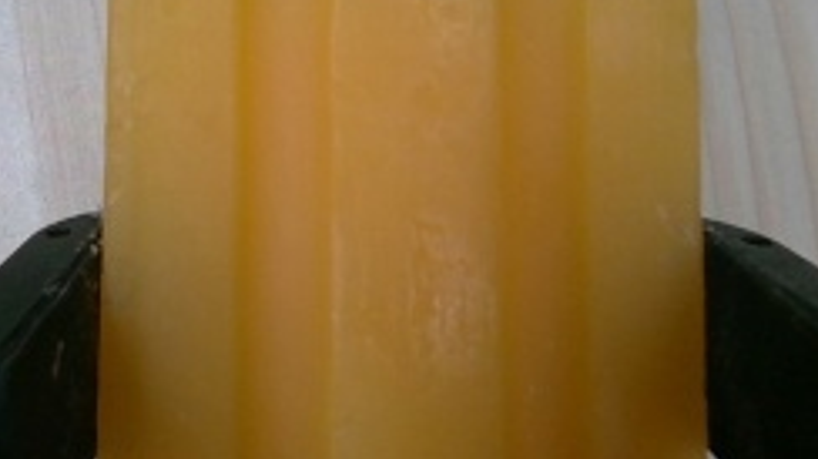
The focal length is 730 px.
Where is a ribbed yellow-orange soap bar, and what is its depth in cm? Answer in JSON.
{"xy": [403, 417], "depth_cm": 7.4}
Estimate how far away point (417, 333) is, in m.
0.075
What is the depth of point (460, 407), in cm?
7.5
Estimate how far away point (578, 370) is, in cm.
7.7
